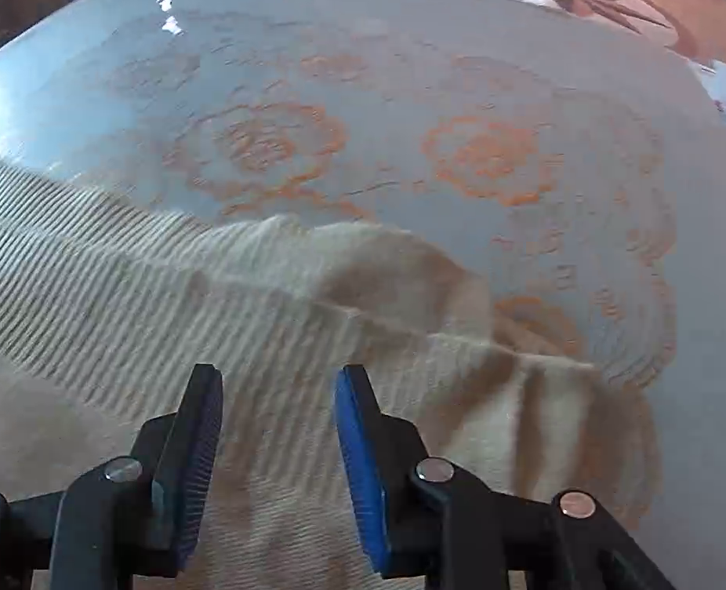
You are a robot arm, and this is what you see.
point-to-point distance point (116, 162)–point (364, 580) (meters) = 0.293
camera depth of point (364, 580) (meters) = 0.153
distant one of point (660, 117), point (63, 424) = point (660, 117)
